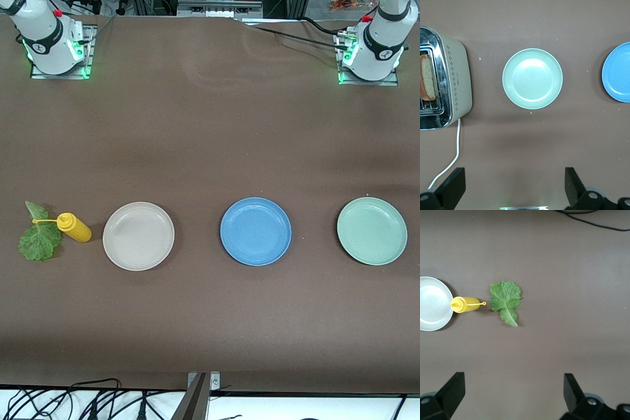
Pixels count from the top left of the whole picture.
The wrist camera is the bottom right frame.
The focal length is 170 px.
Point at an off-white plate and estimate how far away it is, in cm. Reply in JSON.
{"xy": [425, 303], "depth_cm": 62.8}
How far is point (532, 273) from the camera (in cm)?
61.8
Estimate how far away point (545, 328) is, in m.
0.637
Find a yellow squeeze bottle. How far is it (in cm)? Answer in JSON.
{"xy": [464, 305], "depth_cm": 48.3}
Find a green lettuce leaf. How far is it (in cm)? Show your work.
Pixel: (506, 300)
Edges: (505, 281), (505, 323)
Apparent size = 323 − 281 = 42 px
True size ≈ 15.2 cm
Distance = focal length × true size ÷ apparent size = 170 × 15.2 ÷ 42 = 61.5 cm
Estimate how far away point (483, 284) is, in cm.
62.5
